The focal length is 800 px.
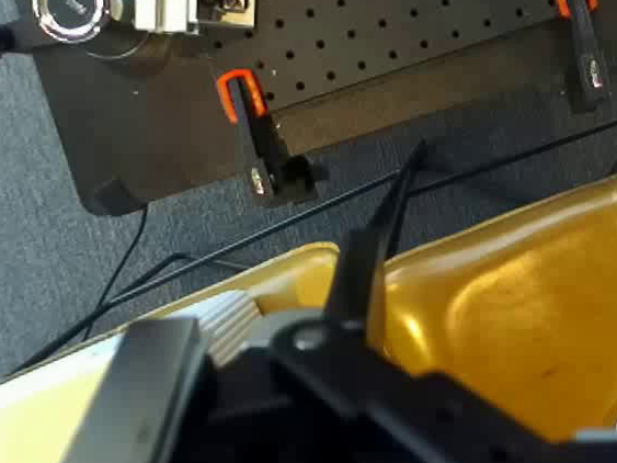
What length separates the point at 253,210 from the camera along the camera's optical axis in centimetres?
148.3

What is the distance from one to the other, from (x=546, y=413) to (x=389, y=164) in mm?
773

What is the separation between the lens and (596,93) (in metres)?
0.559

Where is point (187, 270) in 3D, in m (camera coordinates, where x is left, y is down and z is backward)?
(0.207, 0.067, -1.503)

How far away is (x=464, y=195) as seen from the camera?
1.341m

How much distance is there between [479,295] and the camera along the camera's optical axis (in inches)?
25.32

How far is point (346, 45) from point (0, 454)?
442 mm

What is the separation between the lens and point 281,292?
67.5cm

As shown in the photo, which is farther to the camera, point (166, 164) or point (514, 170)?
point (514, 170)

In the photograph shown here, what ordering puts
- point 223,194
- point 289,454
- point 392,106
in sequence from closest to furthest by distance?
point 289,454 → point 392,106 → point 223,194

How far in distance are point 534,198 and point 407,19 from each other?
0.777m

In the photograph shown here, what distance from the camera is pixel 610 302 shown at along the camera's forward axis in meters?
0.625

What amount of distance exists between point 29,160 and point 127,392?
5.094 feet

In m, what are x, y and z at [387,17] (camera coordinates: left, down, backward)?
(-0.060, -0.165, -0.610)

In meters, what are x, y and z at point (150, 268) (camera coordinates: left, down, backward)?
(0.278, 0.064, -1.547)

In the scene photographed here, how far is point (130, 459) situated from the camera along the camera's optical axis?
9.7 centimetres

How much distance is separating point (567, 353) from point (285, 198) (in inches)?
10.40

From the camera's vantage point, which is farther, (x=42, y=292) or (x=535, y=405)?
(x=42, y=292)

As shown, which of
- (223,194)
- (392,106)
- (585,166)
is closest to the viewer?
(392,106)

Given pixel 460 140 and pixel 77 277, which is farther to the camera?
pixel 77 277

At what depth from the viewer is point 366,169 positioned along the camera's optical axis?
1.381m

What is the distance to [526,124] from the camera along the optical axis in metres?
1.308

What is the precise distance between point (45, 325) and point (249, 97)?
3.608 feet
